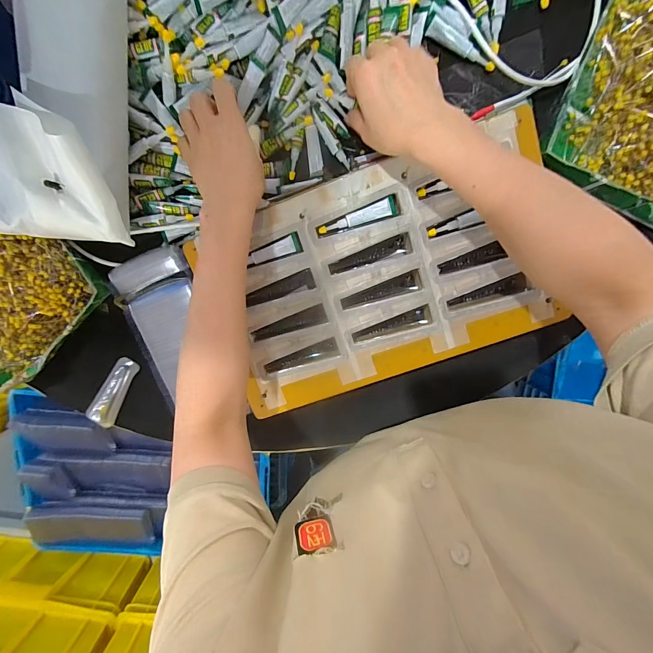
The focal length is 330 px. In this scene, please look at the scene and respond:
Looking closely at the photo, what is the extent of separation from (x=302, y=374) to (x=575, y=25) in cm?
46.7

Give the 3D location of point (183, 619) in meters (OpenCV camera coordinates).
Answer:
(-0.085, 0.173, 0.175)

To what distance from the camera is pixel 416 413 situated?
0.429 metres

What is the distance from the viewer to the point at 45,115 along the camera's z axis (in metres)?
0.270

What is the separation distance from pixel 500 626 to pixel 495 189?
0.290 metres

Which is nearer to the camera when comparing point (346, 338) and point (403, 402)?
point (346, 338)

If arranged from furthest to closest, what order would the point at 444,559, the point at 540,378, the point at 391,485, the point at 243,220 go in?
the point at 540,378 > the point at 243,220 > the point at 391,485 > the point at 444,559

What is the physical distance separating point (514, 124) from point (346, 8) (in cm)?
20.3

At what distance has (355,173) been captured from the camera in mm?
355

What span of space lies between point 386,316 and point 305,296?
9.5 cm

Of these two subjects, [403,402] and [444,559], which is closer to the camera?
[444,559]

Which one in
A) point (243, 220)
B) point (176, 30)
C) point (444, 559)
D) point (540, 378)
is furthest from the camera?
point (540, 378)

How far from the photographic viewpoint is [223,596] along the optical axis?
0.183 meters

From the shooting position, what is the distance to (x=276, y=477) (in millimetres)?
742

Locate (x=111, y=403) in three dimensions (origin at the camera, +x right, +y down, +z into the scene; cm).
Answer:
(-29.3, 10.6, 41.6)

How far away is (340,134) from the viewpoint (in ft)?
1.223

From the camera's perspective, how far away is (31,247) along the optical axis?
1.207 feet

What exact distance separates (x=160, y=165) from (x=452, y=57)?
340 mm

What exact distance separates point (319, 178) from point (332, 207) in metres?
0.048

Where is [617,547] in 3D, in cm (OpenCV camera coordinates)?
(14.5, 11.1, 16.6)

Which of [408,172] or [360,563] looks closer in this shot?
[360,563]

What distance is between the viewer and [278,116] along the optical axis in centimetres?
35.8

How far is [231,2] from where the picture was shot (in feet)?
1.097
